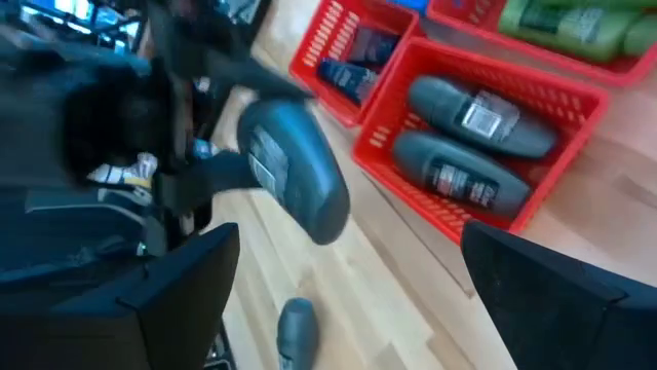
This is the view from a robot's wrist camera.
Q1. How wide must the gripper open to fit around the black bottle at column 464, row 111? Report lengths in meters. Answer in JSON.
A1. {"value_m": 0.038}

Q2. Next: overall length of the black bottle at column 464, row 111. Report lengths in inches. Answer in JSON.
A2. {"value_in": 4.3}

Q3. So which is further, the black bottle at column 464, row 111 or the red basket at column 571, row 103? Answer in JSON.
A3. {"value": "black bottle"}

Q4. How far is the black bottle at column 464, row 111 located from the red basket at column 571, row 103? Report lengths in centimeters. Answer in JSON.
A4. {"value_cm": 6.5}

